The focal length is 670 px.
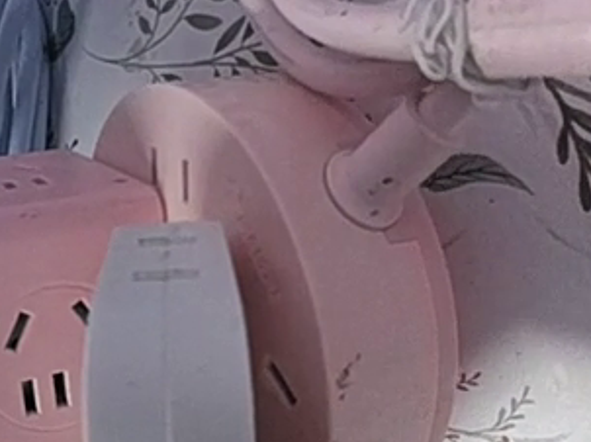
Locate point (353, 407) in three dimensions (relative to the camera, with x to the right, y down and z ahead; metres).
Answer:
(0.009, 0.027, 0.096)

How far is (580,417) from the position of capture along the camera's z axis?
0.386 feet

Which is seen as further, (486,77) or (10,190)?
(10,190)

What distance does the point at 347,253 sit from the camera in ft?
0.322

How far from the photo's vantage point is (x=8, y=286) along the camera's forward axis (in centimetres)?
11.0

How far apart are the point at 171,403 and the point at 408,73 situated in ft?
0.208

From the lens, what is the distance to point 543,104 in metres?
0.113

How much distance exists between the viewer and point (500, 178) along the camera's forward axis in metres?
0.122

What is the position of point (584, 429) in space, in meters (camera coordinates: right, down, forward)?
(0.057, 0.040, 0.117)

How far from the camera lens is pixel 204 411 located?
0.066m

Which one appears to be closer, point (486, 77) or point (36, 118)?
point (486, 77)

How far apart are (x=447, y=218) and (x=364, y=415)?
4.8 centimetres

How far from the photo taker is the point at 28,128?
0.206 meters

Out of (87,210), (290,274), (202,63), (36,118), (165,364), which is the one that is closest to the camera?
(165,364)

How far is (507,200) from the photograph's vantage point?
12.1 cm

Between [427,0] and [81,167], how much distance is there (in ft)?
0.283

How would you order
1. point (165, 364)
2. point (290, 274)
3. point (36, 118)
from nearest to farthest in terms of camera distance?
point (165, 364)
point (290, 274)
point (36, 118)

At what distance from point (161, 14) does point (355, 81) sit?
0.087m

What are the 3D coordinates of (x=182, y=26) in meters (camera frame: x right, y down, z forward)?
(-0.029, -0.051, 0.168)

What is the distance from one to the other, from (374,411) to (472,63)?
0.177 feet

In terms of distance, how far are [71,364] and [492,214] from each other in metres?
0.084

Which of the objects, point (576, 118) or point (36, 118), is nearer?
point (576, 118)

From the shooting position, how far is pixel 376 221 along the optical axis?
0.102m
